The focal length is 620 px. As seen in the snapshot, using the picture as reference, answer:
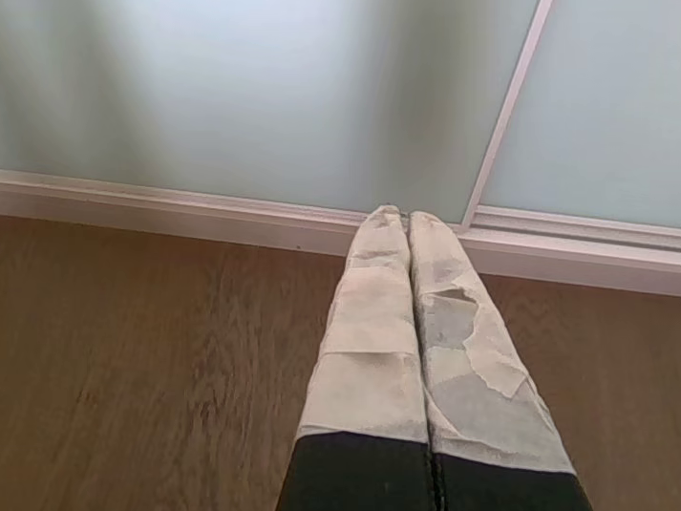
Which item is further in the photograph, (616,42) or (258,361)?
(258,361)

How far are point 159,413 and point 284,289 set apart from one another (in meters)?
0.232

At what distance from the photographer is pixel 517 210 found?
0.808m

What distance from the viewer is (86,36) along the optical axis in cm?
66.1

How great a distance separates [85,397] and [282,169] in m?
0.376

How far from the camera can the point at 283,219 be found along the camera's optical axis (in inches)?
33.63

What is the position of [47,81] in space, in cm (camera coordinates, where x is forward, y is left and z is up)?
(71.6, 34.1, 20.2)

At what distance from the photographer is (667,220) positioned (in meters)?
0.794

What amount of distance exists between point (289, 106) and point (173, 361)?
14.07 inches

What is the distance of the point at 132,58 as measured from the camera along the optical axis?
2.221ft

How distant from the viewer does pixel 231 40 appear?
0.644 metres

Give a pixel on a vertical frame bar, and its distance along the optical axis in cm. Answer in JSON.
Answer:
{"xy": [524, 59], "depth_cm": 62.2}

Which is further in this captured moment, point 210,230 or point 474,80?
point 210,230

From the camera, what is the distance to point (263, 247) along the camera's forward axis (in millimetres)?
901

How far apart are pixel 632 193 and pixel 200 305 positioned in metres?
0.581

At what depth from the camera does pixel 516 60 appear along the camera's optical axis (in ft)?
2.054

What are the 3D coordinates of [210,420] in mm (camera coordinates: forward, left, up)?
(754, 160, -203)
